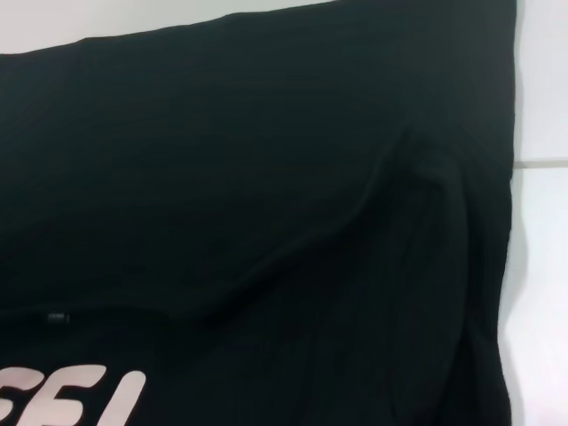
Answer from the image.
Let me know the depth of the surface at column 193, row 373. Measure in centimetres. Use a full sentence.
In camera coordinates, the surface at column 193, row 373 has a depth of 26.1 centimetres.
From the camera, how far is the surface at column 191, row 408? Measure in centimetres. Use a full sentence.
The surface at column 191, row 408 is at a depth of 24.7 centimetres.
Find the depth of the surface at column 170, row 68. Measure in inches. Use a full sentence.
The surface at column 170, row 68 appears at a camera distance of 18.7 inches.
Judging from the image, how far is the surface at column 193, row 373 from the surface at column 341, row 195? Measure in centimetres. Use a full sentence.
The 3D distance between the surface at column 193, row 373 and the surface at column 341, row 195 comes to 12.8 centimetres.
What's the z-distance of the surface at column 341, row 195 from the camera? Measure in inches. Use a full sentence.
In camera coordinates, the surface at column 341, row 195 has a depth of 12.4 inches.
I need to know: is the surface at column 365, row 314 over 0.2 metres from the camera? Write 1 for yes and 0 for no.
1
